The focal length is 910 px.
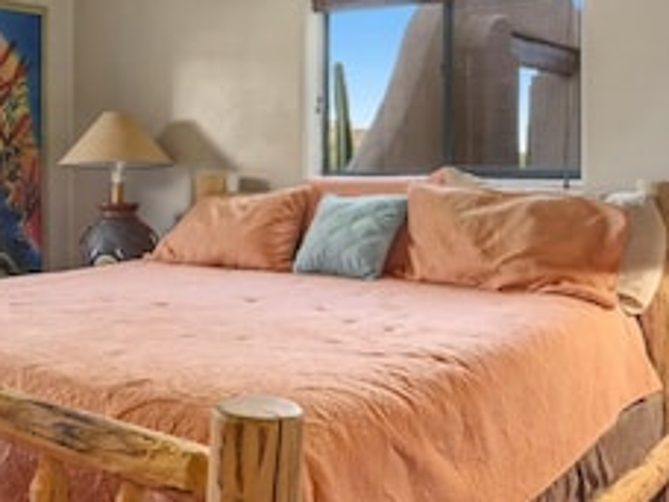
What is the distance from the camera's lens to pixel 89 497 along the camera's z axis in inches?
58.5

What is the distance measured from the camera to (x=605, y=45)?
3.07 meters

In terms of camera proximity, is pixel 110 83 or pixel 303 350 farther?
pixel 110 83

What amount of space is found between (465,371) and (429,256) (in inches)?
41.1

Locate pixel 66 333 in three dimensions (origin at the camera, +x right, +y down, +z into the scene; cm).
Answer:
(-59, 18, 198)

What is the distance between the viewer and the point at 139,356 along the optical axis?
1.76m

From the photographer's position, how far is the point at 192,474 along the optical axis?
4.28 feet

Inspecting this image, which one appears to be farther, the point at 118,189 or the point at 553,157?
the point at 118,189

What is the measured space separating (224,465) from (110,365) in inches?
22.0

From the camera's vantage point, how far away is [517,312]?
2403mm

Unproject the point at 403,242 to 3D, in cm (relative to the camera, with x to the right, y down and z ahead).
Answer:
(21, -4, 306)

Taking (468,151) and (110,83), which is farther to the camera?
(110,83)

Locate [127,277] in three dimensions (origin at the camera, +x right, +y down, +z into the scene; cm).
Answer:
(-69, 8, 299)

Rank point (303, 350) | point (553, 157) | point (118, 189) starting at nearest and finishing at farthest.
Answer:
point (303, 350) → point (553, 157) → point (118, 189)

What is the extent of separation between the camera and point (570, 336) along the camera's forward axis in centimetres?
237

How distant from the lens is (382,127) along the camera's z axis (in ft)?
12.1

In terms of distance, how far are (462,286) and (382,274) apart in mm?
307

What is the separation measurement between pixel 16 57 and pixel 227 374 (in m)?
3.13

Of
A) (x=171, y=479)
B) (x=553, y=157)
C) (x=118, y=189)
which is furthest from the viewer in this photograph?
(x=118, y=189)

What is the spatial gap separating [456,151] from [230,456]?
2.45m

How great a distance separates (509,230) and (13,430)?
170 cm

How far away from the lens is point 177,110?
4.17m

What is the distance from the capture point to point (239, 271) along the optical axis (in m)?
3.21
